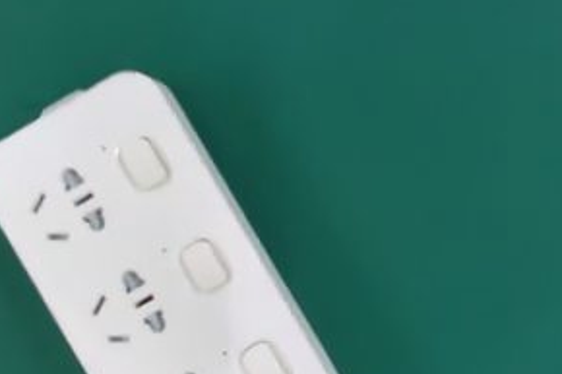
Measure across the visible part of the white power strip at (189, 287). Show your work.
Actual size ≈ 7.6 cm
Opposite edges: (77, 354), (260, 246)
Size in pixels = sqrt((260 - 77)^2 + (354 - 246)^2) = 212 px
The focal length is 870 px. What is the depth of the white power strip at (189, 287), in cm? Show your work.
Depth = focal length * actual size / size in pixels = 870 * 7.6 / 212 = 31.2 cm
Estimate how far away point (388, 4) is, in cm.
34.0
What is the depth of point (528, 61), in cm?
33.9
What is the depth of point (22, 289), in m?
0.34
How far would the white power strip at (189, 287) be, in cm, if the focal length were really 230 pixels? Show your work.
Depth = focal length * actual size / size in pixels = 230 * 7.6 / 212 = 8.2 cm
